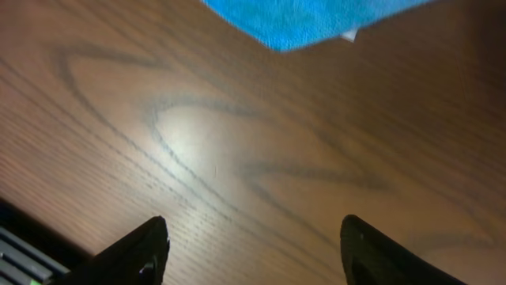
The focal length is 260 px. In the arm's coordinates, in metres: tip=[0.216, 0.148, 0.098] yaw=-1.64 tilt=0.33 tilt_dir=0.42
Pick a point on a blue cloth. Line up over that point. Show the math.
Blue cloth: pixel (290, 24)
Spot straight below the gripper: (274, 166)
Error right in the image ≈ 0.011 m
Error up in the image ≈ 0.105 m
Image right, in the arm's axes = (cos(yaw), sin(yaw)) = (cos(-1.64), sin(-1.64)) = (-0.069, -0.998)
Image up, in the arm's axes = (-sin(yaw), cos(yaw)) = (0.998, -0.069)
Move = error right * image right + error up * image up = 0.011 * (-0.069, -0.998) + 0.105 * (0.998, -0.069) = (0.104, -0.018) m
Target = tip + move = (0.216, 0.148) + (0.104, -0.018) = (0.320, 0.130) m
Distance to move = sqrt(0.104^2 + (-0.018)^2) = 0.106 m
Lined up already (within 0.02 m)? 0.106 >= 0.02, so no
